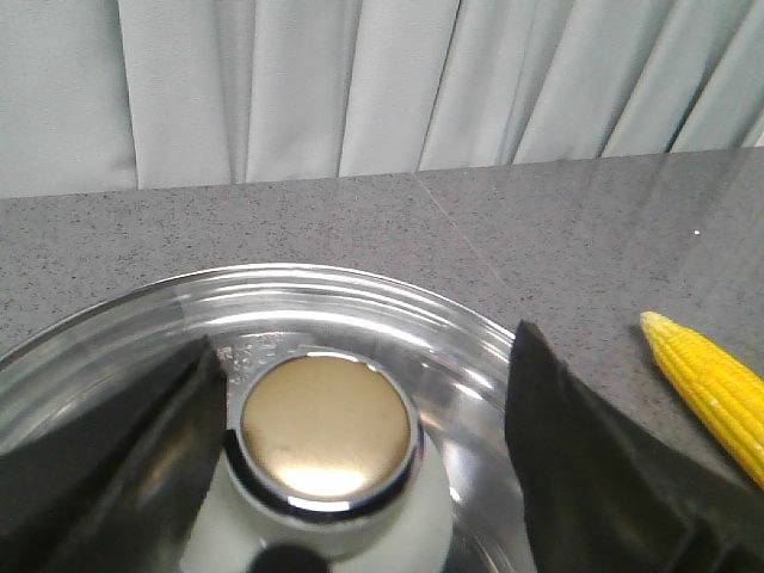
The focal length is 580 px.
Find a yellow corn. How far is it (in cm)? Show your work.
Location: (720, 388)
Opposite edges: (693, 409), (743, 365)
Apparent size = √((743 - 693)² + (409 - 365)²) = 67 px
Physical size ≈ 4.6 cm
Distance from the camera = focal length × physical size / apparent size = 580 × 4.6 / 67 = 39.8 cm
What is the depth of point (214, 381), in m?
0.103
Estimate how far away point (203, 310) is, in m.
0.228
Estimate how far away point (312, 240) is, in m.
0.509
